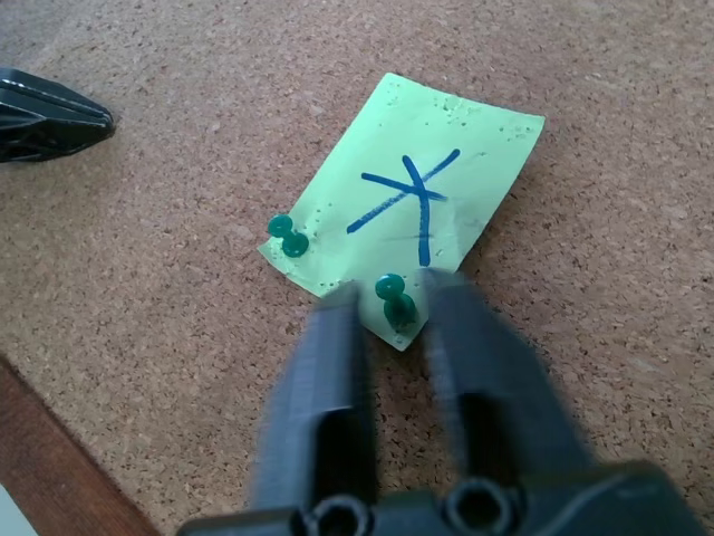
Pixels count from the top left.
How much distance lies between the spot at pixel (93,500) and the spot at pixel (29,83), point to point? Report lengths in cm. 14 centimeters
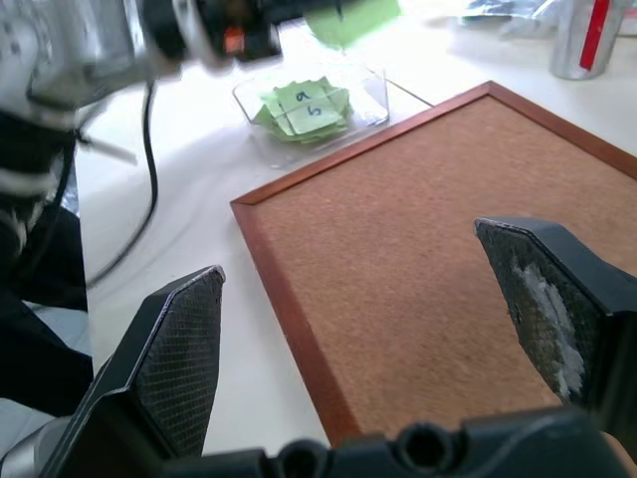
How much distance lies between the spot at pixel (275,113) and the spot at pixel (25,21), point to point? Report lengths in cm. 23 centimeters
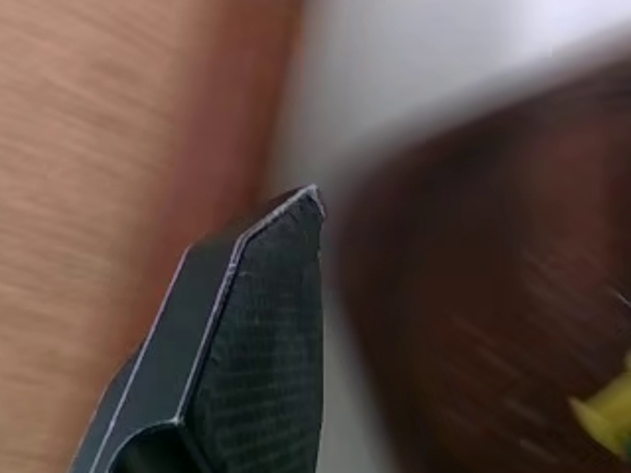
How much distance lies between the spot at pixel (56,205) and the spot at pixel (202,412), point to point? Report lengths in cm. 9 centimeters
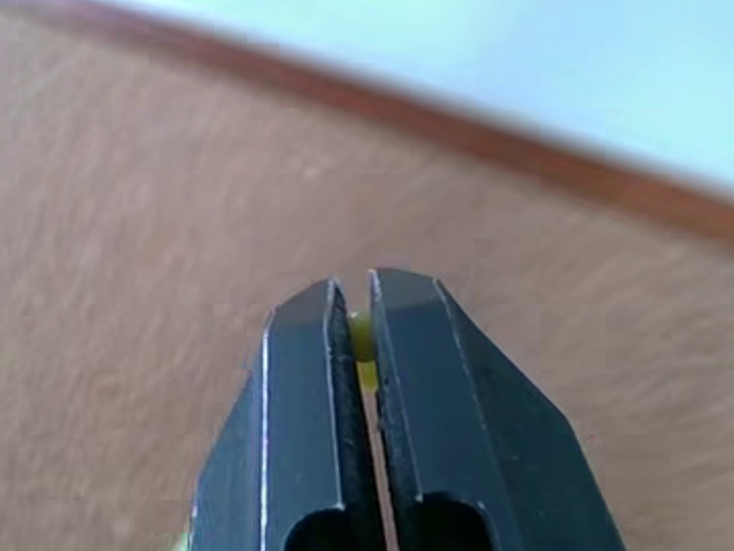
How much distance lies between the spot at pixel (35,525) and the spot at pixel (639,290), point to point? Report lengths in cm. 17 centimeters
